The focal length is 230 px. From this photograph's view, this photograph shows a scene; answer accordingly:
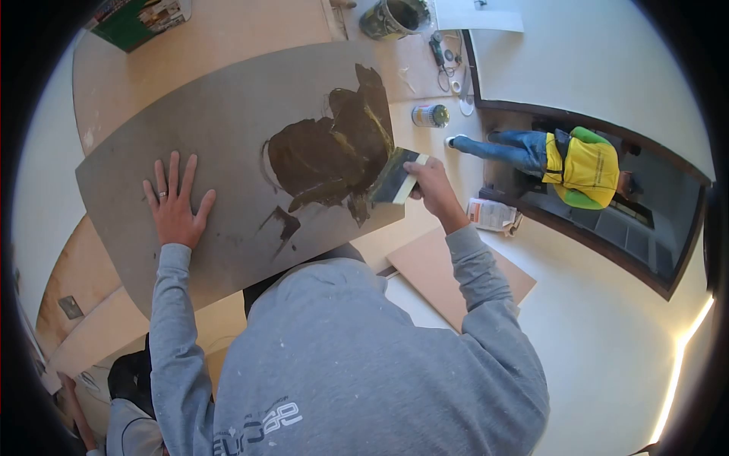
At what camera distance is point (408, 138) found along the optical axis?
1.459 m

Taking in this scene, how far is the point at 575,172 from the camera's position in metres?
0.926

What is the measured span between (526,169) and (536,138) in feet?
0.791

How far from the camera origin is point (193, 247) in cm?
35.3

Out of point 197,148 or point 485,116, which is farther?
point 485,116

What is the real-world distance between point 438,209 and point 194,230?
453 millimetres

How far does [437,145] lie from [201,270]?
5.643ft

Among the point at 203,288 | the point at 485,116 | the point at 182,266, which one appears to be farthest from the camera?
the point at 485,116

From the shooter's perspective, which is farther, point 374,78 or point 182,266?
point 374,78

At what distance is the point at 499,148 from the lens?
4.685 feet

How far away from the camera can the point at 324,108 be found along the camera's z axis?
0.394 metres

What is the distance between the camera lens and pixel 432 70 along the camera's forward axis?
4.263ft

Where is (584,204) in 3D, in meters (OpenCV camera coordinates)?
(1.409, -0.229, 1.008)

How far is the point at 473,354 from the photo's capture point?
20.9 cm

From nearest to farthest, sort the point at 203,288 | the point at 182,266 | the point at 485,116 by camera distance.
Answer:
the point at 182,266 < the point at 203,288 < the point at 485,116

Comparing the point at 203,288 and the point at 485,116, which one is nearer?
the point at 203,288

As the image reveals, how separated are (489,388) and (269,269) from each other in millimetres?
463

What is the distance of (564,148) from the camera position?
983mm

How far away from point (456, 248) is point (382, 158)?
0.828ft

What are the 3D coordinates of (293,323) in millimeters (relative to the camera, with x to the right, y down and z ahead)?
(-109, 122, 311)

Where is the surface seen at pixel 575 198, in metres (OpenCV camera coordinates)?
(1.335, -0.267, 1.031)

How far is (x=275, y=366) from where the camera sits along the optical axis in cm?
23.3

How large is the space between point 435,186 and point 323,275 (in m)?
0.300
